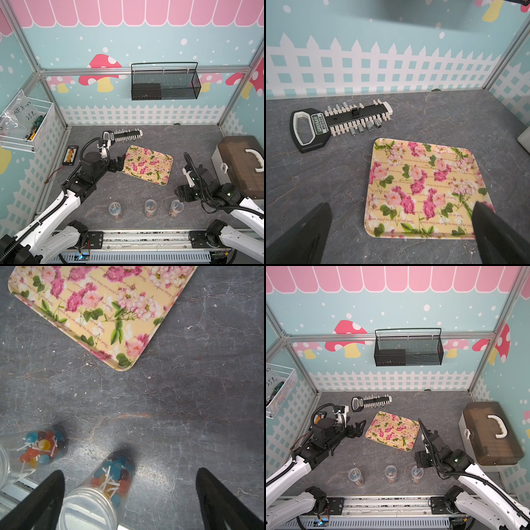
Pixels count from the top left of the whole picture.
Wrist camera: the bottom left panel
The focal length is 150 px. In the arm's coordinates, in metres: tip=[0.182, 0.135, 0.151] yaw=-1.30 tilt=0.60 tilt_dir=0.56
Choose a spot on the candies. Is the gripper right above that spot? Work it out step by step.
Candies: at (114, 475)
Spot straight below the gripper: (147, 441)
Error right in the image ≈ -0.035 m
Error up in the image ≈ -0.031 m
Image right, in the arm's axes = (cos(yaw), sin(yaw)) = (cos(-1.30), sin(-1.30)) = (0.267, -0.964)
Image up, in the arm's axes = (-sin(yaw), cos(yaw)) = (0.964, 0.267)
Move = error right × image right + error up × image up = -0.035 × (0.267, -0.964) + (-0.031) × (0.964, 0.267) = (-0.039, 0.025) m
Goal = tip + move = (0.182, 0.135) + (-0.039, 0.025) = (0.143, 0.160) m
Length of the move = √((-0.039)² + 0.025²) = 0.046 m
Lined up (within 0.02 m)? 0.046 ≥ 0.02, so no
